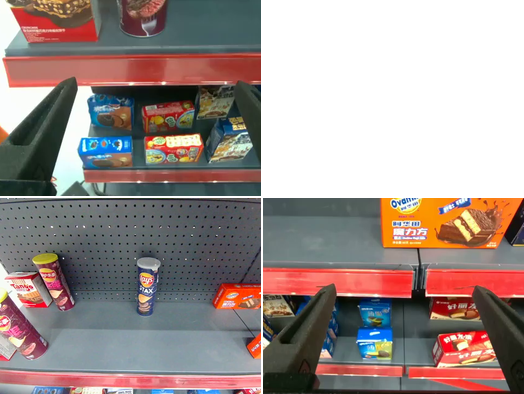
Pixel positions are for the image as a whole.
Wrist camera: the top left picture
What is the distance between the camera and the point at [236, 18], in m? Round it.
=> About 0.29m from the camera.
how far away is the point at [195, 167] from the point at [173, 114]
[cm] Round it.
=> I get 15cm.
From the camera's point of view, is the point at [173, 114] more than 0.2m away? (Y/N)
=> Y
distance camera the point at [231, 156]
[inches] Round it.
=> Approximately 20in.
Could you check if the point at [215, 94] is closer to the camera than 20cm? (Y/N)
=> N
